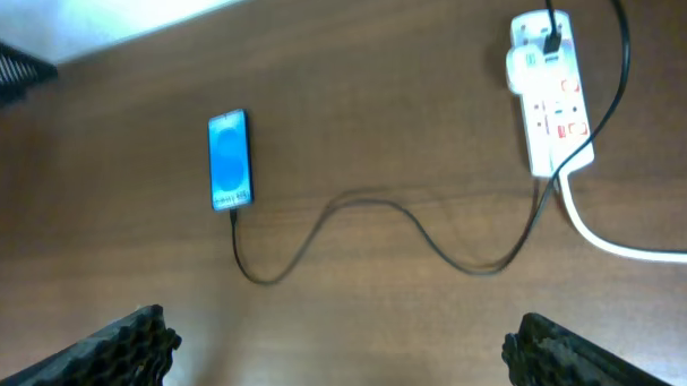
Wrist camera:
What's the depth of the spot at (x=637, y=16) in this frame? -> About 17.7 inches
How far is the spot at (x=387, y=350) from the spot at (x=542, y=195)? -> About 10.8 inches
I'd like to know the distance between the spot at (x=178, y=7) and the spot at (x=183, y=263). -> About 18.6 inches
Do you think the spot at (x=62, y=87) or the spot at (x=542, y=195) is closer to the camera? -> The spot at (x=542, y=195)
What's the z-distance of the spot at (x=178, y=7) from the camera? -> About 26.9 inches
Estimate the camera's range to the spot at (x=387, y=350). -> About 18.6 inches
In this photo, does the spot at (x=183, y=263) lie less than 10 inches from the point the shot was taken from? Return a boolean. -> False
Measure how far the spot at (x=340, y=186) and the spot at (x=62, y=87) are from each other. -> About 27.5 inches
